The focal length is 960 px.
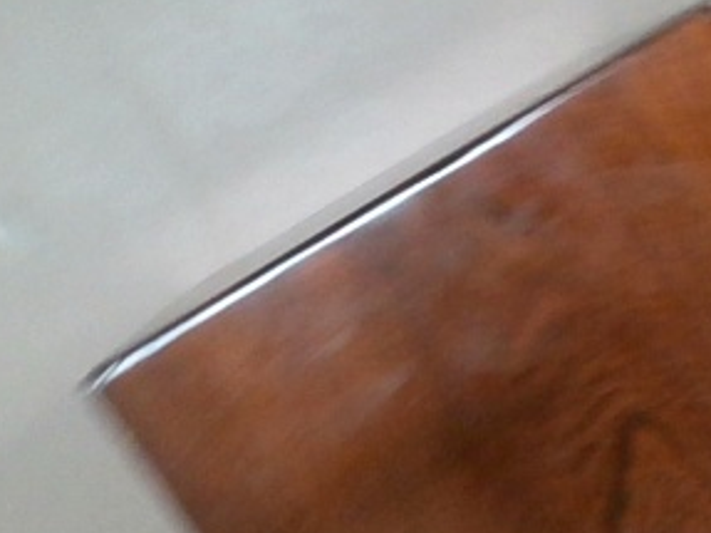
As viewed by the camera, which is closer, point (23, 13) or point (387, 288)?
point (387, 288)

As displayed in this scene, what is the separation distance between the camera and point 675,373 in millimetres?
341

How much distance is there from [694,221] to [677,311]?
3.3 cm

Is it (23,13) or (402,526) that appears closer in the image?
(402,526)

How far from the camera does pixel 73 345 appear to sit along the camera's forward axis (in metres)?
0.55

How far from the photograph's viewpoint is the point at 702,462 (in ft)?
1.13

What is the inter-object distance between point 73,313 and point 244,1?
194 millimetres

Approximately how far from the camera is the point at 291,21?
53.4 centimetres

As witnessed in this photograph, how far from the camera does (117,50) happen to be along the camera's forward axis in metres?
0.54

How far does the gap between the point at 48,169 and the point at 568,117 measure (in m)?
0.32

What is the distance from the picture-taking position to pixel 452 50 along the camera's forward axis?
535 millimetres

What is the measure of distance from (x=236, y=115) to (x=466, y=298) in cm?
24.4

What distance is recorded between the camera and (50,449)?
1.830 feet

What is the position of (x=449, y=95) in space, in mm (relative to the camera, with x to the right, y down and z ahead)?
(53, -94, 538)

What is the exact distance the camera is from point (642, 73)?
331 mm

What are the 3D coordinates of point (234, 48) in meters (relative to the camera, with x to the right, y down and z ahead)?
(-0.063, -0.116, 0.535)

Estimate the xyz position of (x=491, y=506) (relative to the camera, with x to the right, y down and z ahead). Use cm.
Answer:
(5.0, 8.9, 34.6)

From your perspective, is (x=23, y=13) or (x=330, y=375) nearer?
(x=330, y=375)

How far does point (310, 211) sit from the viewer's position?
546mm

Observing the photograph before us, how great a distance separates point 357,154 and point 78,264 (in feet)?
0.54

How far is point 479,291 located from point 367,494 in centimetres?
8.4
